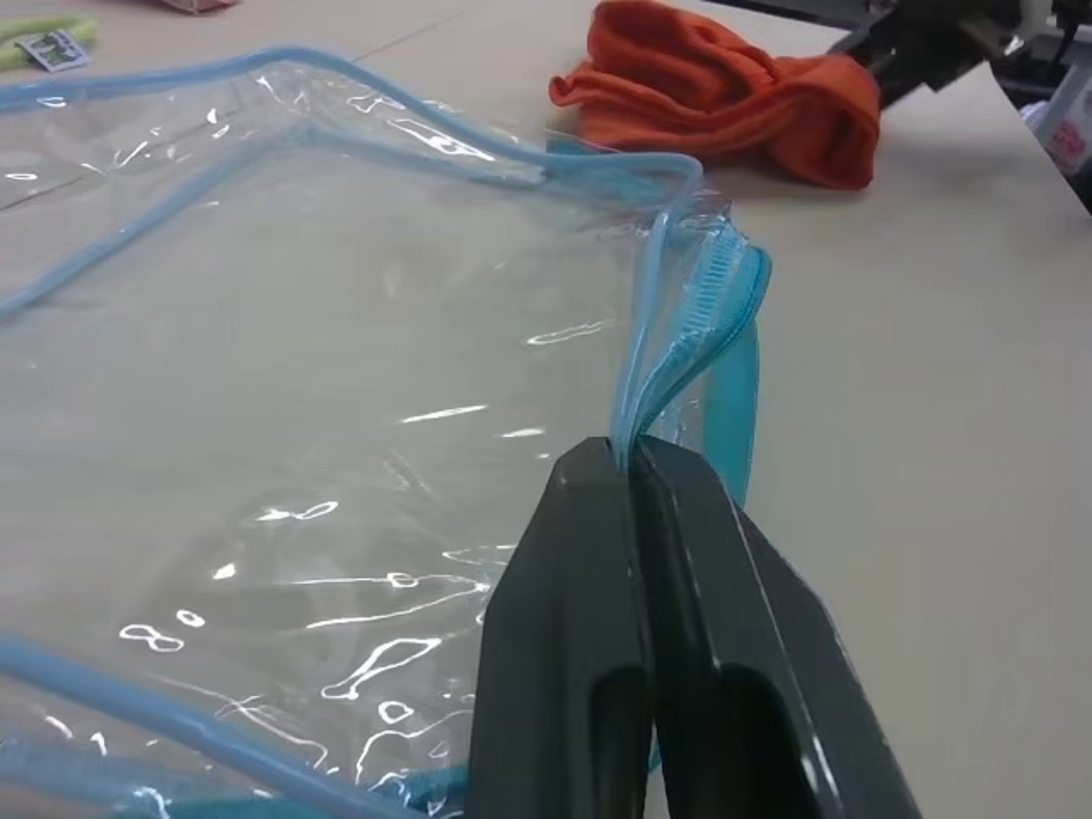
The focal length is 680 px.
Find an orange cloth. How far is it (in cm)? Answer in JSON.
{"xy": [669, 81], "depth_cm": 31.6}
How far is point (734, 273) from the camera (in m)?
0.111
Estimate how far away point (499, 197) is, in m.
0.255
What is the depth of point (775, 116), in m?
0.294
